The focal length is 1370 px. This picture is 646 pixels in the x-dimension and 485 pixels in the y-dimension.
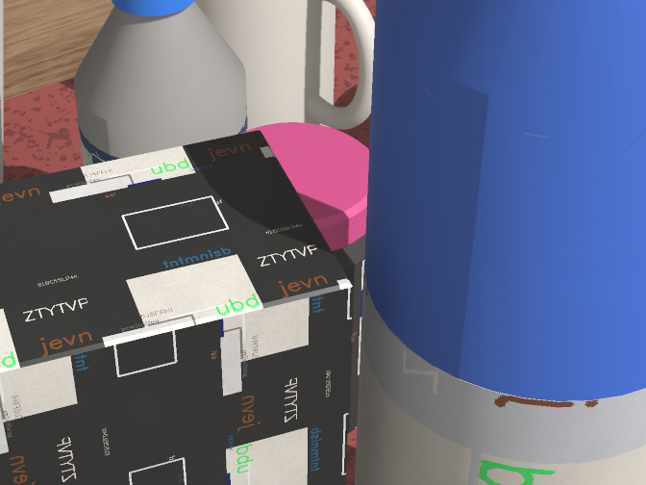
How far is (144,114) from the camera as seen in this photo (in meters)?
0.470

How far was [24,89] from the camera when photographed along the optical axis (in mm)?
1925

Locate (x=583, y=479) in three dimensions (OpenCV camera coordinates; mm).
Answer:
(62, 56, 327)

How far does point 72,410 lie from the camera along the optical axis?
0.296m

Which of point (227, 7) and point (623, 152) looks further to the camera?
point (227, 7)

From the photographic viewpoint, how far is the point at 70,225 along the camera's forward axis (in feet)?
1.043

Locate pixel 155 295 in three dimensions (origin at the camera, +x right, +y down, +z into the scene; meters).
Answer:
(-0.037, 0.012, 0.300)

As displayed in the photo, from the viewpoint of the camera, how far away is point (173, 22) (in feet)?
1.532

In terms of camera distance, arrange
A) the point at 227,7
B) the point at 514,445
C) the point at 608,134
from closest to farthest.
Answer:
the point at 608,134 < the point at 514,445 < the point at 227,7

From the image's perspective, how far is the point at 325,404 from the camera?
32.5cm

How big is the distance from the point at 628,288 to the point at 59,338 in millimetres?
120

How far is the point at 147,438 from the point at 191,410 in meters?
0.012

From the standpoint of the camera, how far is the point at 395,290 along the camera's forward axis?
0.317m

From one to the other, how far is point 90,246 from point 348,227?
0.465ft

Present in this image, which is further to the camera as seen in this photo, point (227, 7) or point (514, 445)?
point (227, 7)

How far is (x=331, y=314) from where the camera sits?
12.09 inches

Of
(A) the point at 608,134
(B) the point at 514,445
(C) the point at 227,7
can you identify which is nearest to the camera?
(A) the point at 608,134

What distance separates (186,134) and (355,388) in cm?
10.7

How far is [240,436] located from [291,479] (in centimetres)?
2.4

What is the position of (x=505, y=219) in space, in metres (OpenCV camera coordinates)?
(0.037, -0.005, 0.280)

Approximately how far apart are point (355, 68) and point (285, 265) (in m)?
0.402

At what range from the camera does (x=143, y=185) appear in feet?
1.083
